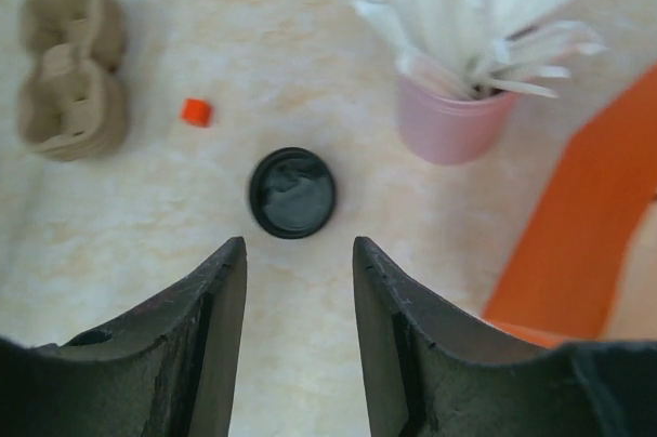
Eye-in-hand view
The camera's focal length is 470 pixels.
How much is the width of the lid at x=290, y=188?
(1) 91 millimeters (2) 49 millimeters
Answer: 1
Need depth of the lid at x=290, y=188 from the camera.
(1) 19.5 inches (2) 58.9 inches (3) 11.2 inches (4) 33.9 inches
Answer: 1
